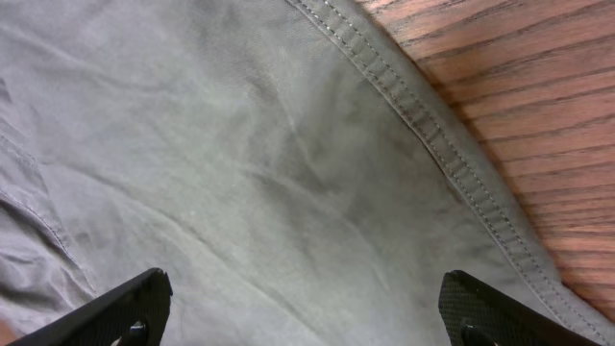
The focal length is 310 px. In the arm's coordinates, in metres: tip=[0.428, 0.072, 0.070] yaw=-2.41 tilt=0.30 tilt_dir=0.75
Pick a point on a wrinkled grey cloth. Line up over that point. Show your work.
Wrinkled grey cloth: at (237, 150)
Where the gripper would land: (348, 180)
Error right in the image ≈ -0.063 m
Error up in the image ≈ 0.009 m
Image right, in the arm's axes = (cos(yaw), sin(yaw)) = (cos(-2.41), sin(-2.41)) = (-0.744, -0.668)
Image up, in the arm's axes = (-sin(yaw), cos(yaw)) = (0.668, -0.744)
Move = error right * image right + error up * image up = -0.063 * (-0.744, -0.668) + 0.009 * (0.668, -0.744) = (0.053, 0.035) m
Target = tip + move = (0.428, 0.072) + (0.053, 0.035) = (0.481, 0.107) m
Length of the move = sqrt(0.053^2 + 0.035^2) = 0.064 m
Lined up to begin with (within 0.02 m)? 0.064 >= 0.02, so no
